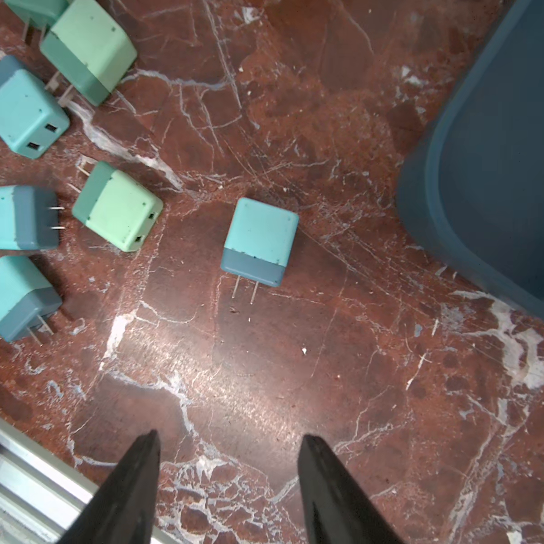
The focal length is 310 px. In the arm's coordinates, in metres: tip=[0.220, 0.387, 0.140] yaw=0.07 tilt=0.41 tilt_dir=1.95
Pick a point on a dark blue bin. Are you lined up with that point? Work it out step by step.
Dark blue bin: at (534, 187)
Spot straight below the gripper: (252, 334)
Offset right in the image ~ 0.176 m
Offset up in the image ~ 0.095 m
Image right, in the arm's axes = (cos(yaw), sin(yaw)) = (cos(0.07), sin(0.07)) = (0.998, 0.070)
Image up, in the arm's axes = (-sin(yaw), cos(yaw)) = (-0.070, 0.998)
Move = offset right * image right + offset up * image up = 0.176 * (0.998, 0.070) + 0.095 * (-0.070, 0.998) = (0.169, 0.107) m
New position = tip + move = (0.220, 0.387) + (0.169, 0.107) = (0.389, 0.494) m
Distance to move = sqrt(0.169**2 + 0.107**2) = 0.200 m
Lined up (within 0.02 m)? 0.200 >= 0.02, so no
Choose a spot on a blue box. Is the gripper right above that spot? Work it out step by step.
Blue box: at (21, 110)
Spot straight below the gripper: (252, 334)
Offset right in the image ~ -0.152 m
Offset up in the image ~ 0.142 m
Image right, in the arm's axes = (cos(yaw), sin(yaw)) = (cos(0.07), sin(0.07)) = (0.998, 0.070)
Image up, in the arm's axes = (-sin(yaw), cos(yaw)) = (-0.070, 0.998)
Move = offset right * image right + offset up * image up = -0.152 * (0.998, 0.070) + 0.142 * (-0.070, 0.998) = (-0.162, 0.131) m
New position = tip + move = (0.220, 0.387) + (-0.162, 0.131) = (0.058, 0.518) m
Distance to move = sqrt((-0.162)**2 + 0.131**2) = 0.208 m
Lined up (within 0.02 m)? 0.208 >= 0.02, so no
